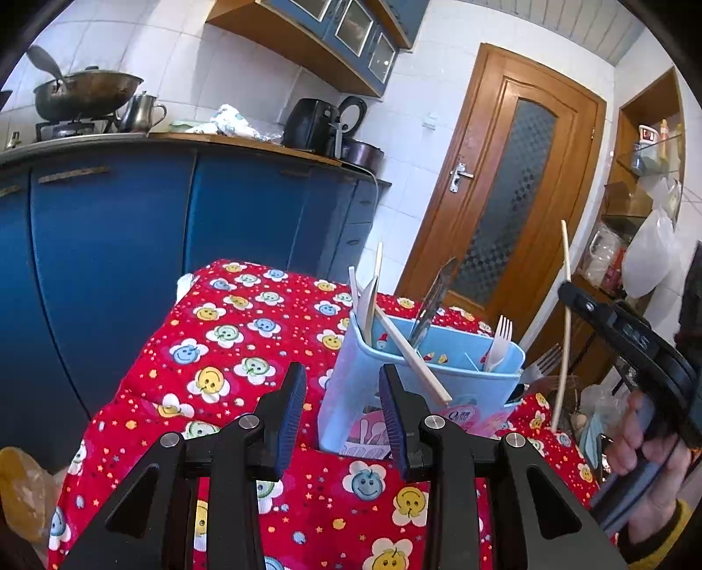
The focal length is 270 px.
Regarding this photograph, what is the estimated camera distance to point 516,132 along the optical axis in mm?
1062

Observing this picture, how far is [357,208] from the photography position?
4.347ft

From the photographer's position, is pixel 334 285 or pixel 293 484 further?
pixel 334 285

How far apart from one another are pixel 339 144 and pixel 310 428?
117.0cm

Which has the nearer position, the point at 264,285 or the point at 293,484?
the point at 293,484

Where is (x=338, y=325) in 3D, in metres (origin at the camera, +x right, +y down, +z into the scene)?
(-0.010, 0.035, 0.373)

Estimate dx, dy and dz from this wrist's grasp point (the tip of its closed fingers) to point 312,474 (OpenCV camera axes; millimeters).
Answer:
(-25, 100, 48)

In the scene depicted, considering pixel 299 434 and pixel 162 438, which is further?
pixel 299 434

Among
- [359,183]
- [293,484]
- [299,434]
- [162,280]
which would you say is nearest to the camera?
[293,484]

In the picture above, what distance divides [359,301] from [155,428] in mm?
193

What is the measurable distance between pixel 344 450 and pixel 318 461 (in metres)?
0.024

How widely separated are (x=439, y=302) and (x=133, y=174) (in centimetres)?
55.5

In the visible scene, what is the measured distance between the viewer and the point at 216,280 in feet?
1.200

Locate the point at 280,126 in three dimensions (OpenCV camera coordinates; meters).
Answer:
(-0.343, -0.919, 1.194)

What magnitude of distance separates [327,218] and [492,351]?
0.980m

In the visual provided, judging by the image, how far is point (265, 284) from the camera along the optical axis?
0.414 metres

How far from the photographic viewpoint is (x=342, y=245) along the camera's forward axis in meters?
1.386

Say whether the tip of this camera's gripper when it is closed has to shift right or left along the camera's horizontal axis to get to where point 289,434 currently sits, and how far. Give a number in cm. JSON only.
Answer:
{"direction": "left", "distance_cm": 1.8}

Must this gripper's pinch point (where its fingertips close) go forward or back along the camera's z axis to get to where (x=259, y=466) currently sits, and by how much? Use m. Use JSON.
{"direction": "back", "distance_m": 0.069}

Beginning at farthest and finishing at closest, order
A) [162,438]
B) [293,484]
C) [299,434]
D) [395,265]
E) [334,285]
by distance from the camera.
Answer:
[395,265] → [334,285] → [299,434] → [293,484] → [162,438]

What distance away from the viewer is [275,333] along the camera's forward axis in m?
0.320

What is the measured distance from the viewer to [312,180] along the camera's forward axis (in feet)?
2.901

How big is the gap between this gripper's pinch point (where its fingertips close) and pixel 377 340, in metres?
0.101

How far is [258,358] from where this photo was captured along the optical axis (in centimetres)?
27.5

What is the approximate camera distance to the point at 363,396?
180 millimetres

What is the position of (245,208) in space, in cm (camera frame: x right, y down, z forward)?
(-27.6, -25.5, 69.0)

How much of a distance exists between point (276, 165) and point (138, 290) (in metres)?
0.502
